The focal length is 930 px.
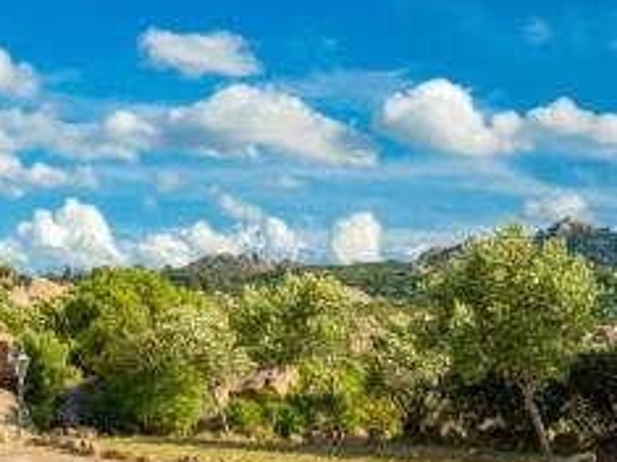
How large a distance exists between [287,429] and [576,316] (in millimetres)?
15676

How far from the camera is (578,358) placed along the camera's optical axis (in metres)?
23.1

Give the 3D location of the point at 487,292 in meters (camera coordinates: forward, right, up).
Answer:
(19.40, 3.62, -1.31)

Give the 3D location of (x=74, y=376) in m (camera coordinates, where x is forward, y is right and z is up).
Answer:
(35.22, -9.06, -5.65)

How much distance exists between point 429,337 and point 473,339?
1500 mm

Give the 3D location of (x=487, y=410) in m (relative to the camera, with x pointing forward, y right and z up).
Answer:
(24.52, 4.65, -4.76)

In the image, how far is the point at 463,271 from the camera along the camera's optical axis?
65.9 feet

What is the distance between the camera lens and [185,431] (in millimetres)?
30223

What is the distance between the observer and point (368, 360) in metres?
27.1

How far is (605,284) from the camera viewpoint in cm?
2098

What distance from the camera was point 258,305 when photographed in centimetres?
2712

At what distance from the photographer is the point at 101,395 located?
32.3 m

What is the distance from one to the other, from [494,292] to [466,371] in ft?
5.60

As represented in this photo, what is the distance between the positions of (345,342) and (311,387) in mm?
4885

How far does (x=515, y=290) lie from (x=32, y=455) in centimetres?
1036

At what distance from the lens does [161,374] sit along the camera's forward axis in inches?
1188

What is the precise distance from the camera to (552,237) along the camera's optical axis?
67.7ft
